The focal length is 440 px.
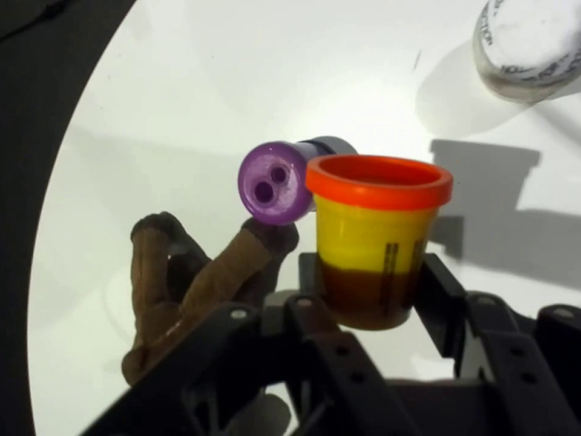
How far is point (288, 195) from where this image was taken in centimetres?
23.1

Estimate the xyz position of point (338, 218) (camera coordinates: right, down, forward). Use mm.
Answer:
(15, 0, 142)

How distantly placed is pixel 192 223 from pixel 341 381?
26.1cm

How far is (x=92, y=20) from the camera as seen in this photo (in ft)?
4.24

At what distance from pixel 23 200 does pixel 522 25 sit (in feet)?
5.67

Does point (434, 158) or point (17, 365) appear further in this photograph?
point (17, 365)

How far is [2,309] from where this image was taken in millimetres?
1722

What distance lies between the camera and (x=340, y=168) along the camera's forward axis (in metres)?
0.16

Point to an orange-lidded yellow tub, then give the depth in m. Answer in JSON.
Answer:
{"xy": [375, 233], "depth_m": 0.140}

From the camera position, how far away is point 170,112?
1.063 ft

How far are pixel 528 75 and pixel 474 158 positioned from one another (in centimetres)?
9.1

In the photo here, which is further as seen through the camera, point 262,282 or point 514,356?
point 262,282

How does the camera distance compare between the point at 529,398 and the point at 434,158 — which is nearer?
the point at 529,398

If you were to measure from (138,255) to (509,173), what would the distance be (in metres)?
0.24

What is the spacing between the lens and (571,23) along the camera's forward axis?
0.15 m

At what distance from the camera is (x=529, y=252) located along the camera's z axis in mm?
242

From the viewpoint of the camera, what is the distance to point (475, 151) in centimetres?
24.4

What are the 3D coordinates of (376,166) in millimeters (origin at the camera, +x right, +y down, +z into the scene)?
(32, -19, 166)
